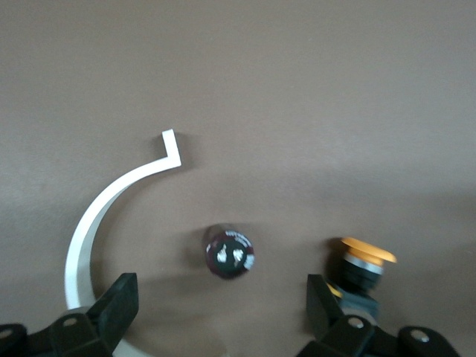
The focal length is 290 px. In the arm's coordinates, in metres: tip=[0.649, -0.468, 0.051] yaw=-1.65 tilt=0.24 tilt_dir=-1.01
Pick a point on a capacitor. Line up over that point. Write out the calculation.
Capacitor: at (228, 253)
Spot straight below the gripper: (213, 268)
Error right in the image ≈ 0.005 m
Error up in the image ≈ 0.020 m
Image right, in the arm's axes = (cos(yaw), sin(yaw)) = (cos(-1.65), sin(-1.65)) = (-0.079, -0.997)
Image up, in the arm's axes = (-sin(yaw), cos(yaw)) = (0.997, -0.079)
Move = error right * image right + error up * image up = 0.005 * (-0.079, -0.997) + 0.020 * (0.997, -0.079) = (0.020, -0.007) m
Goal = tip + move = (0.649, -0.468) + (0.020, -0.007) = (0.669, -0.475) m
Length of the move = sqrt(0.020^2 + (-0.007)^2) = 0.021 m
Lined up to begin with (within 0.02 m)? 0.021 >= 0.02, so no
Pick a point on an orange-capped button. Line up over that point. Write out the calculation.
Orange-capped button: at (362, 268)
Spot straight below the gripper: (213, 268)
Error right in the image ≈ 0.110 m
Error up in the image ≈ -0.002 m
Image right, in the arm's axes = (cos(yaw), sin(yaw)) = (cos(-1.65), sin(-1.65)) = (-0.079, -0.997)
Image up, in the arm's axes = (-sin(yaw), cos(yaw)) = (0.997, -0.079)
Move = error right * image right + error up * image up = 0.110 * (-0.079, -0.997) + (-0.002) * (0.997, -0.079) = (-0.011, -0.110) m
Goal = tip + move = (0.649, -0.468) + (-0.011, -0.110) = (0.638, -0.578) m
Length of the move = sqrt((-0.011)^2 + (-0.110)^2) = 0.111 m
Lined up to begin with (within 0.02 m)? 0.111 >= 0.02, so no
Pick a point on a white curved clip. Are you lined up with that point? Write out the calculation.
White curved clip: at (97, 216)
Spot straight below the gripper: (213, 268)
Error right in the image ≈ -0.075 m
Error up in the image ≈ 0.043 m
Image right, in the arm's axes = (cos(yaw), sin(yaw)) = (cos(-1.65), sin(-1.65)) = (-0.079, -0.997)
Image up, in the arm's axes = (-sin(yaw), cos(yaw)) = (0.997, -0.079)
Move = error right * image right + error up * image up = -0.075 * (-0.079, -0.997) + 0.043 * (0.997, -0.079) = (0.049, 0.071) m
Goal = tip + move = (0.649, -0.468) + (0.049, 0.071) = (0.698, -0.397) m
Length of the move = sqrt(0.049^2 + 0.071^2) = 0.086 m
Lined up (within 0.02 m)? 0.086 >= 0.02, so no
